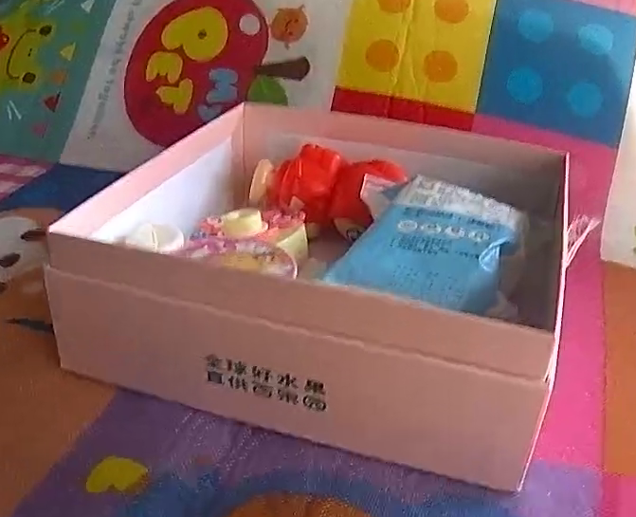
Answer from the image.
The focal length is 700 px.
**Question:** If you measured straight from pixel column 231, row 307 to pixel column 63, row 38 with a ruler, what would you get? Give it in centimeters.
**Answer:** ~41.0 cm

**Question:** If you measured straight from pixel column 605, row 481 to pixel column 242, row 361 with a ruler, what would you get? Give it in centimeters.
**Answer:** ~14.9 cm

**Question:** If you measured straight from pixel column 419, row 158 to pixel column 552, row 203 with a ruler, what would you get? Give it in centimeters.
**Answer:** ~8.0 cm

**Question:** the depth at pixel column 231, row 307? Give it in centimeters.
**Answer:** ~25.5 cm

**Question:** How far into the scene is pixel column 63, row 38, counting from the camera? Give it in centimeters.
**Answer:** ~55.6 cm

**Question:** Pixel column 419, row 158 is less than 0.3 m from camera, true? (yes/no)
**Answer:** no

